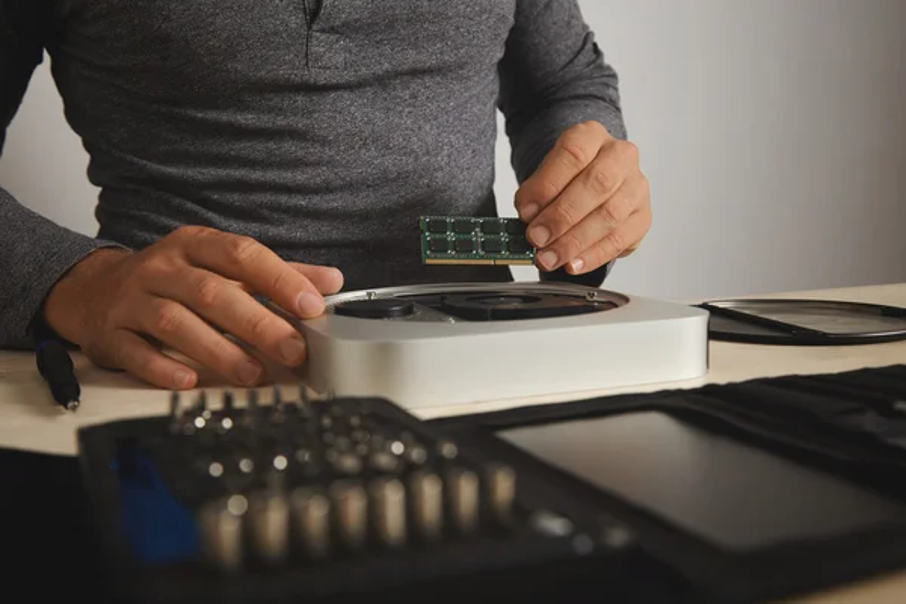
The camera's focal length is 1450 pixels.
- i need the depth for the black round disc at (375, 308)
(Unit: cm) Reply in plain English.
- The depth is 65.7 cm.
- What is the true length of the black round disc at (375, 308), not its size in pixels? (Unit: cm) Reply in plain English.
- 3.6 cm.
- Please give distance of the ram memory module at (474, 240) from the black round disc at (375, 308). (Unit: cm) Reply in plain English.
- They're about 9.0 cm apart.
